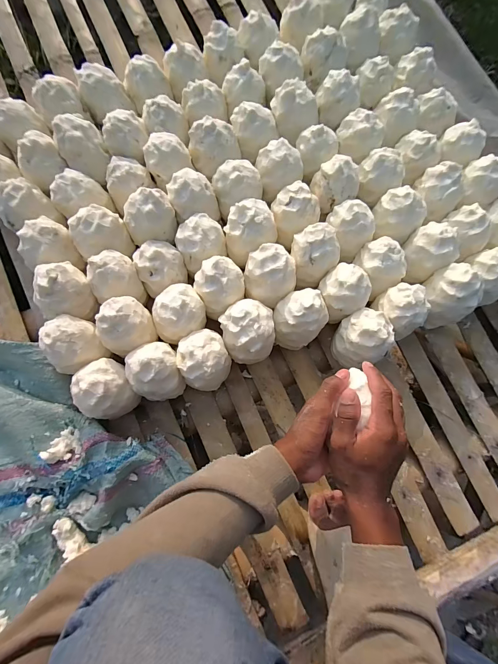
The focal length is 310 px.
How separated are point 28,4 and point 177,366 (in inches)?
33.77

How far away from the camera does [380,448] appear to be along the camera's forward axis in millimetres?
324

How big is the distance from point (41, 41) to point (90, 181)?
1.375 feet

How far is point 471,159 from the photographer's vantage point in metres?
0.543

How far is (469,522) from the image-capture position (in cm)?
52.9

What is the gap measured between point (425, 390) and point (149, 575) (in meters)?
0.547

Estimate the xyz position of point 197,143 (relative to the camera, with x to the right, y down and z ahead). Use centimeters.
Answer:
(-8.8, -32.1, 52.2)

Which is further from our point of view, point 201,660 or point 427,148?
point 427,148

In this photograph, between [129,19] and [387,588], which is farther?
[129,19]

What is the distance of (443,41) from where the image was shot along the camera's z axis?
0.614m

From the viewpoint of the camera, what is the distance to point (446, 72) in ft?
2.073

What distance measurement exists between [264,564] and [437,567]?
0.277m

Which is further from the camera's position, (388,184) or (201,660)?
(388,184)

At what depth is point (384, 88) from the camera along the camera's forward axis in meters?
0.561

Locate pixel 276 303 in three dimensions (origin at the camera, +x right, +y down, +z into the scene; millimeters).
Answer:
(46, -47, 509)

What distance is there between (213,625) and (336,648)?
0.235 meters

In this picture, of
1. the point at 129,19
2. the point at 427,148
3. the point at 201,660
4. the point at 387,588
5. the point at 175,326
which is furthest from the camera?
the point at 129,19

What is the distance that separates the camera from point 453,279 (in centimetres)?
47.2

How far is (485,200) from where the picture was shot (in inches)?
21.04

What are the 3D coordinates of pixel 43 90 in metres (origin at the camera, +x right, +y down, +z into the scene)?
(-0.338, -0.396, 0.502)

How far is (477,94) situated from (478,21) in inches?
74.12

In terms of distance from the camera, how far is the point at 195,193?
1.610ft

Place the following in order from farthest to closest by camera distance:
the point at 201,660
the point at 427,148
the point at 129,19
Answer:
the point at 129,19 > the point at 427,148 > the point at 201,660
